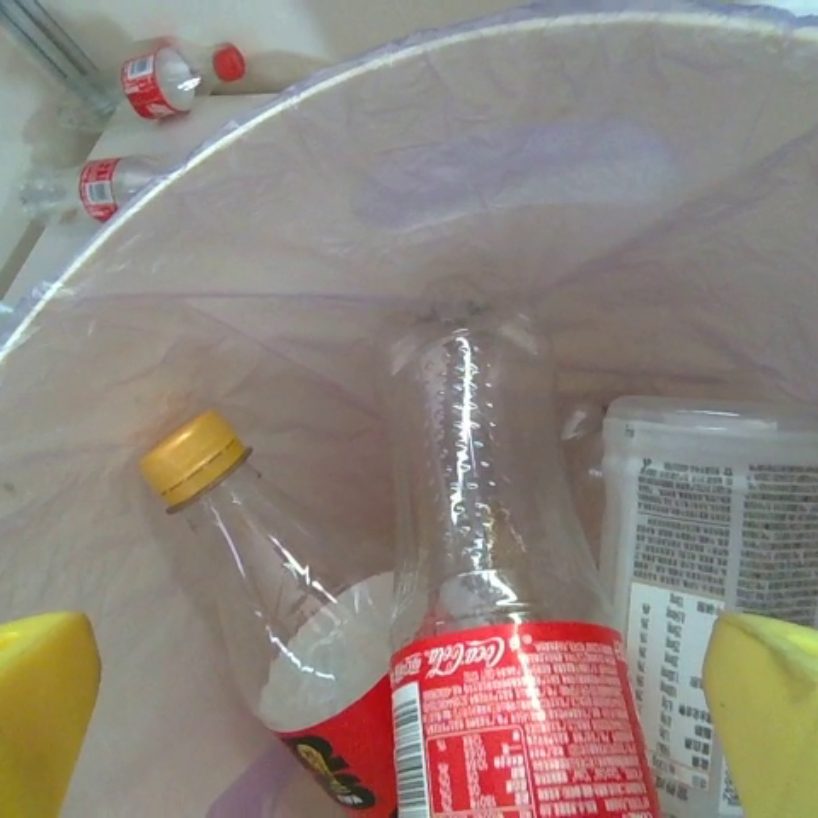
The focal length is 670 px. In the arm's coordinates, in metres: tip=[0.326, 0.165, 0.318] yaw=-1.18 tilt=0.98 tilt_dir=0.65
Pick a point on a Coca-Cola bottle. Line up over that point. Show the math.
Coca-Cola bottle: pixel (515, 716)
Where the gripper would land: (509, 685)
Error right in the picture ~ 0.000 m
Error up in the picture ~ -0.007 m
Picture right, in the arm's axes = (cos(yaw), sin(yaw)) = (cos(-1.18), sin(-1.18)) = (0.381, -0.925)
Picture up, in the arm's axes = (-sin(yaw), cos(yaw)) = (0.925, 0.381)
Move = error right * picture right + error up * picture up = 0.000 * (0.381, -0.925) + (-0.007) * (0.925, 0.381) = (-0.006, -0.003) m
Target = tip + move = (0.326, 0.165) + (-0.006, -0.003) = (0.320, 0.162) m
Length of the move = sqrt((-0.006)**2 + (-0.003)**2) = 0.007 m
Lined up before the move (within 0.02 m)? 0.007 < 0.02, so yes
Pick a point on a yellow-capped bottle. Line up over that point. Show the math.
Yellow-capped bottle: pixel (259, 580)
Where the gripper would land: (509, 685)
Error right in the picture ~ -0.083 m
Error up in the picture ~ 0.034 m
Picture right, in the arm's axes = (cos(yaw), sin(yaw)) = (cos(-1.18), sin(-1.18)) = (0.381, -0.925)
Picture up, in the arm's axes = (-sin(yaw), cos(yaw)) = (0.925, 0.381)
Move = error right * picture right + error up * picture up = -0.083 * (0.381, -0.925) + 0.034 * (0.925, 0.381) = (0.000, 0.090) m
Target = tip + move = (0.326, 0.165) + (0.000, 0.090) = (0.326, 0.255) m
Length of the move = sqrt(0.000**2 + 0.090**2) = 0.090 m
Lined up before the move (within 0.02 m)? 0.090 >= 0.02, so no
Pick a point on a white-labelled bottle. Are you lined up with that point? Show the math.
White-labelled bottle: pixel (728, 529)
Where the gripper would land: (509, 685)
Error right in the picture ~ 0.053 m
Error up in the picture ~ 0.038 m
Picture right, in the arm's axes = (cos(yaw), sin(yaw)) = (cos(-1.18), sin(-1.18)) = (0.381, -0.925)
Picture up, in the arm's axes = (-sin(yaw), cos(yaw)) = (0.925, 0.381)
Move = error right * picture right + error up * picture up = 0.053 * (0.381, -0.925) + 0.038 * (0.925, 0.381) = (0.055, -0.035) m
Target = tip + move = (0.326, 0.165) + (0.055, -0.035) = (0.381, 0.130) m
Length of the move = sqrt(0.055**2 + (-0.035)**2) = 0.065 m
Lined up (within 0.02 m)? 0.065 >= 0.02, so no
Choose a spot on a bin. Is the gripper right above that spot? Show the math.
Bin: pixel (275, 205)
Where the gripper would land: (509, 685)
Error right in the picture ~ -0.050 m
Error up in the picture ~ 0.125 m
Picture right, in the arm's axes = (cos(yaw), sin(yaw)) = (cos(-1.18), sin(-1.18)) = (0.381, -0.925)
Picture up, in the arm's axes = (-sin(yaw), cos(yaw)) = (0.925, 0.381)
Move = error right * picture right + error up * picture up = -0.050 * (0.381, -0.925) + 0.125 * (0.925, 0.381) = (0.097, 0.094) m
Target = tip + move = (0.326, 0.165) + (0.097, 0.094) = (0.423, 0.259) m
Length of the move = sqrt(0.097**2 + 0.094**2) = 0.135 m
Lined up (within 0.02 m)? 0.135 >= 0.02, so no
